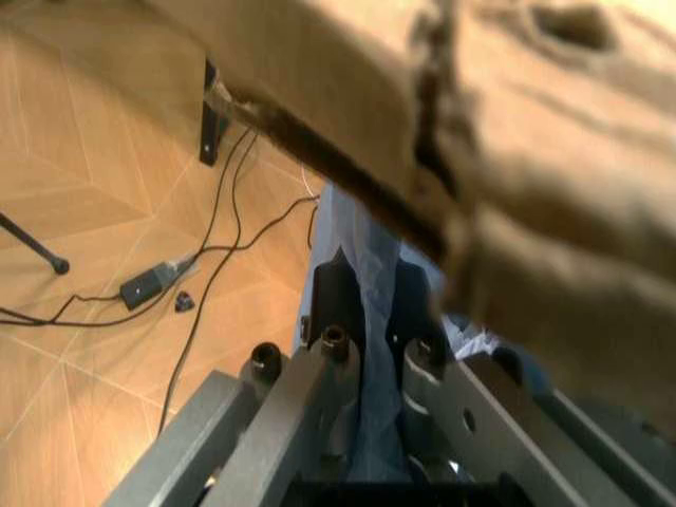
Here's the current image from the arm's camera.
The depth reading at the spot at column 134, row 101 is 1.27 metres.
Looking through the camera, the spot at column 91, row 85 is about 1.24 metres away.
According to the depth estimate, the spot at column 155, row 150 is 1.20 metres from the camera.
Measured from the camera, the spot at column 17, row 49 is 1.19 metres away.
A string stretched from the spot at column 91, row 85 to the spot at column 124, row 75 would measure 0.12 metres.
